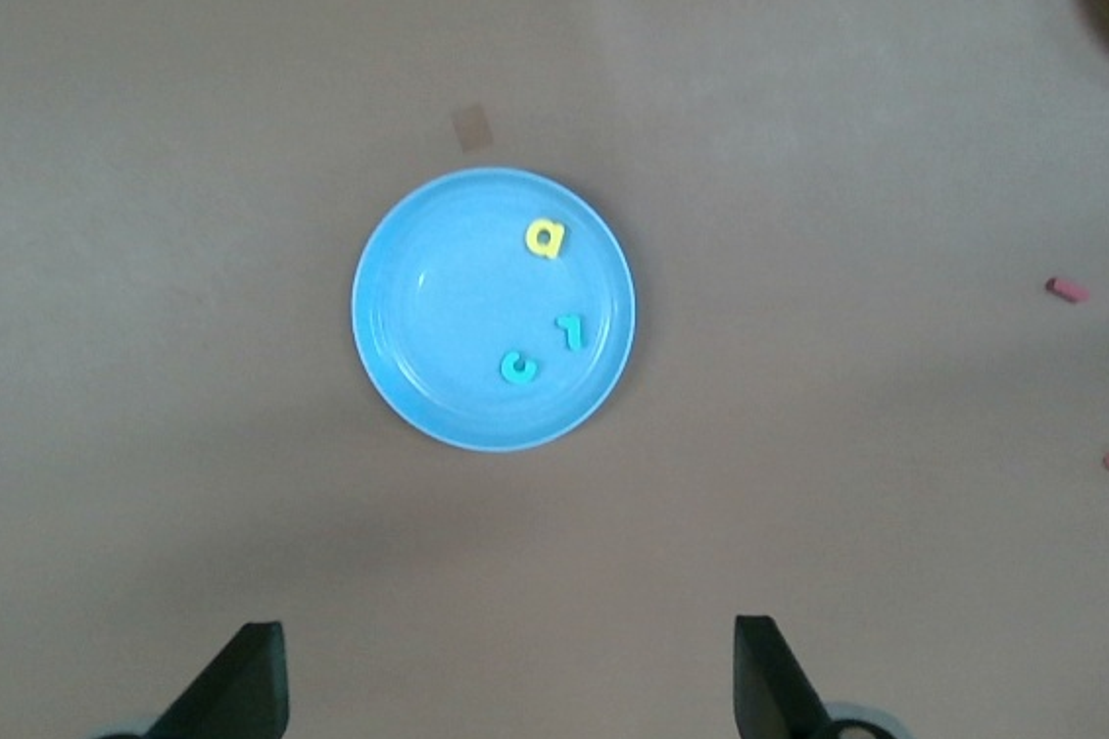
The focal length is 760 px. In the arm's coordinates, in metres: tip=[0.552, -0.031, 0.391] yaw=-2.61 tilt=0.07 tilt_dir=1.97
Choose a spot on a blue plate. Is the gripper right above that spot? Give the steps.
Blue plate: pixel (492, 291)
Going straight down, the gripper lands at: (553, 350)
Error right in the picture ≈ -0.043 m
Error up in the picture ≈ 0.045 m
Picture right, in the arm's axes = (cos(yaw), sin(yaw)) = (cos(-2.61), sin(-2.61)) = (-0.862, -0.507)
Picture up, in the arm's axes = (-sin(yaw), cos(yaw)) = (0.507, -0.862)
Move = error right * picture right + error up * picture up = -0.043 * (-0.862, -0.507) + 0.045 * (0.507, -0.862) = (0.060, -0.017) m
Target = tip + move = (0.552, -0.031) + (0.060, -0.017) = (0.612, -0.048) m
Length of the move = sqrt(0.060^2 + (-0.017)^2) = 0.062 m
Lined up (within 0.02 m)? 0.062 >= 0.02, so no
